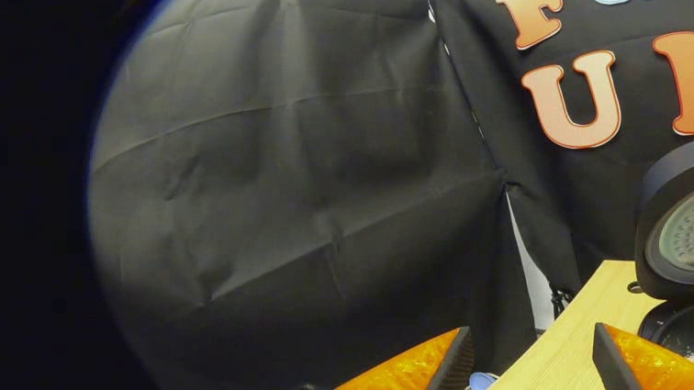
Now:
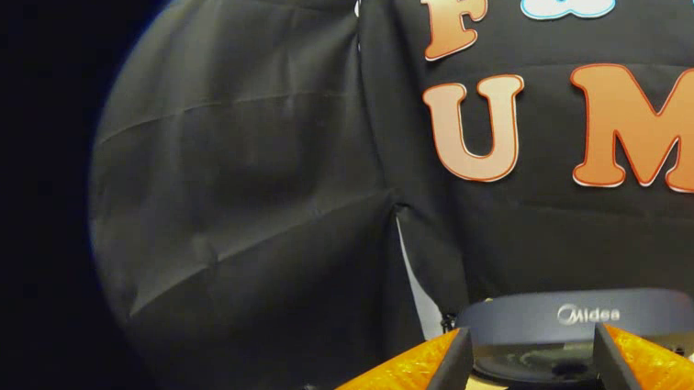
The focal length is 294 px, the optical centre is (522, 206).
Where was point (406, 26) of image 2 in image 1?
[487, 24]
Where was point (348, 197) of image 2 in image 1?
[463, 177]
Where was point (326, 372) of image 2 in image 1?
hidden
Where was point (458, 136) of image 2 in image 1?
[562, 110]
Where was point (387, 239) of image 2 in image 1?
[500, 216]
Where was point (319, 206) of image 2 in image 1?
[438, 184]
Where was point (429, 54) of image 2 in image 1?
[519, 44]
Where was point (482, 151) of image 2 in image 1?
[586, 120]
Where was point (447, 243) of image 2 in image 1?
[558, 217]
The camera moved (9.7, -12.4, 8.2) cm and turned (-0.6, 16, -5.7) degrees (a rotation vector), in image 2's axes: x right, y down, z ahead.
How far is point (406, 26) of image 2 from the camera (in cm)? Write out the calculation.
Same point in image 1: (487, 24)
Lens distortion: too large to triangulate
Estimated depth ≈ 76.6 cm
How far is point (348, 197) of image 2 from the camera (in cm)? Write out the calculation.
Same point in image 1: (463, 177)
Lens distortion: too large to triangulate
Estimated depth ≈ 81.8 cm
